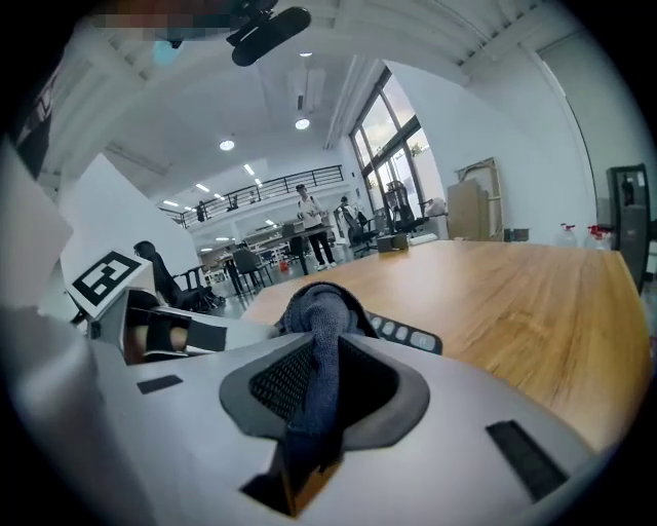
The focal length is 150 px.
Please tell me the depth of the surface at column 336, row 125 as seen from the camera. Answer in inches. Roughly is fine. 173 inches.
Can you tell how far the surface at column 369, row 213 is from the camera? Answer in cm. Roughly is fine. 528 centimetres.
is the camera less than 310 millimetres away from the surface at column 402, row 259 Nope.
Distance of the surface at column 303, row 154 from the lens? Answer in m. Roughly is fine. 5.44 metres.
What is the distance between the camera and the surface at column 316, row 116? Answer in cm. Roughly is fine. 418 centimetres.
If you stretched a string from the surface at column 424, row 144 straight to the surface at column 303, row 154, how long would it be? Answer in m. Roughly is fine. 4.58 metres.
